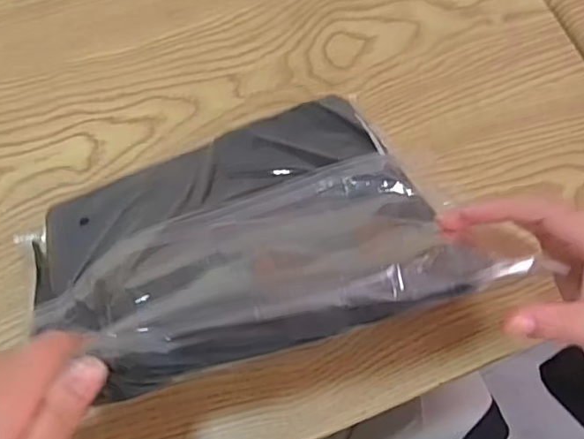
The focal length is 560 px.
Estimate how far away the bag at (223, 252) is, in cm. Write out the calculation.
Endpoints: (34, 326), (532, 258)
Physical span ≈ 30.0 cm
Span in the image = √((532 − 34)² + (326 − 258)²) = 503 px
Depth = focal length × physical span ÷ span in the image = 560 × 30.0 ÷ 503 = 33.4 cm
